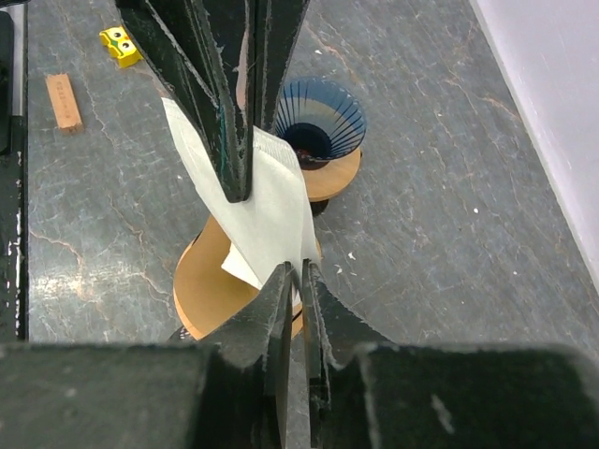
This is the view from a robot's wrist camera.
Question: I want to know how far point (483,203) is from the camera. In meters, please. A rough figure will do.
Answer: 0.57

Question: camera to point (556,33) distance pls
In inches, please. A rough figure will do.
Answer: 24

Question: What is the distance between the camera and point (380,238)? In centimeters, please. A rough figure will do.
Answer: 51

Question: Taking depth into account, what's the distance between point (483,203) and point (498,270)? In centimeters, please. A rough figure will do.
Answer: 10

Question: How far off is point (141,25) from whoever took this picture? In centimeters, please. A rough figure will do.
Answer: 14

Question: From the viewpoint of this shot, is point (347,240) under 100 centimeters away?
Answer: yes

